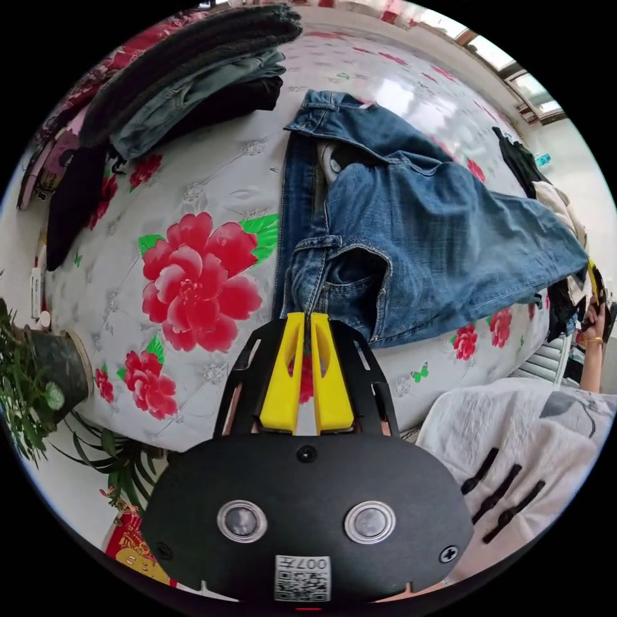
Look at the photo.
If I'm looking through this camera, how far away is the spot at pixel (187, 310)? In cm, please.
Roughly 22 cm
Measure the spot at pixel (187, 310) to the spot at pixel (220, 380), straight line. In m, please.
Roughly 0.11 m
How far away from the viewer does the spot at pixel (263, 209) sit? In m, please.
Roughly 0.22 m
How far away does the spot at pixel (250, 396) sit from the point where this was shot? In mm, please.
Roughly 68 mm
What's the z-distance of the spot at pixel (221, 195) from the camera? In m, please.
Roughly 0.21 m
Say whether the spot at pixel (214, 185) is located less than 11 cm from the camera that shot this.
Nope
